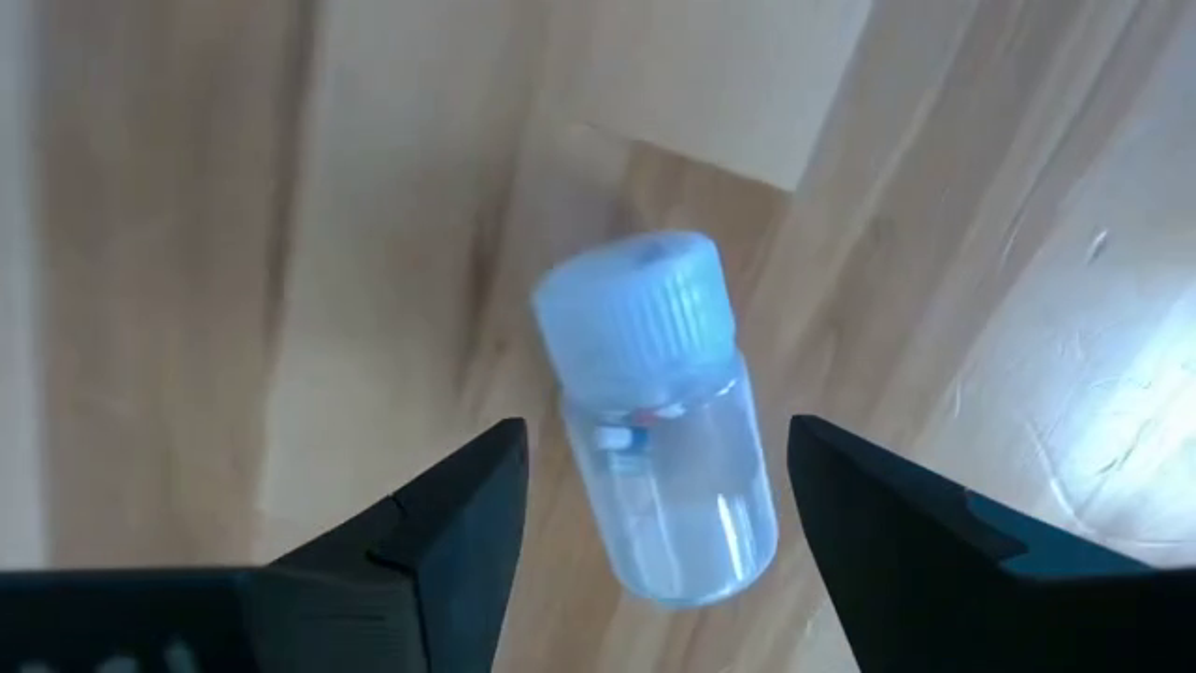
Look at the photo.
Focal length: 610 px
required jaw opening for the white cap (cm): 3.3
